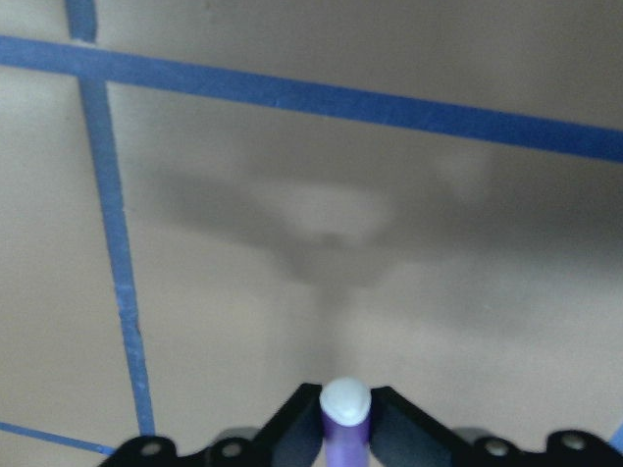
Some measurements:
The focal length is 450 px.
> What's the camera-distance offset of the spot at x=23, y=435 beyond the spot at x=417, y=236? Tell me briefly.
Around 121 mm deeper.
> Need the closer of the spot at x=1, y=295 and the spot at x=454, y=221 to the camera. Tell me briefly.
Looks like the spot at x=454, y=221.
